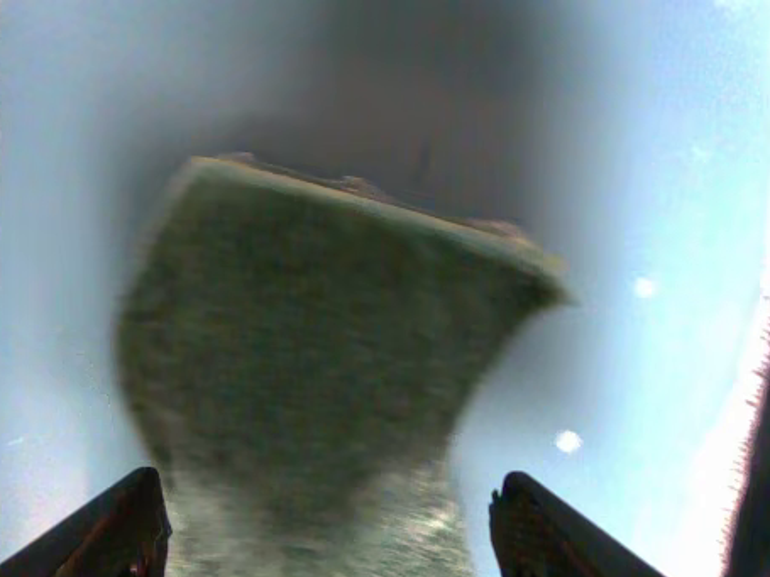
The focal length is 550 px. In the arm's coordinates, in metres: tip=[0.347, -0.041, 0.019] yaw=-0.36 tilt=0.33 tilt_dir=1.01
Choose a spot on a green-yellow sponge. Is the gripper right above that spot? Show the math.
Green-yellow sponge: pixel (327, 354)
Spot straight below the gripper: (324, 490)
Error right in the image: about 0.001 m
Error up in the image: about 0.025 m
Image right, in the arm's axes = (cos(yaw), sin(yaw)) = (cos(-0.36), sin(-0.36)) = (0.936, -0.352)
Image up, in the arm's axes = (-sin(yaw), cos(yaw)) = (0.352, 0.936)
Move = error right * image right + error up * image up = 0.001 * (0.936, -0.352) + 0.025 * (0.352, 0.936) = (0.010, 0.023) m
New position = tip + move = (0.347, -0.041) + (0.010, 0.023) = (0.357, -0.018) m
Distance to move = sqrt(0.010^2 + 0.023^2) = 0.025 m
Lined up (within 0.02 m)? 0.025 >= 0.02, so no
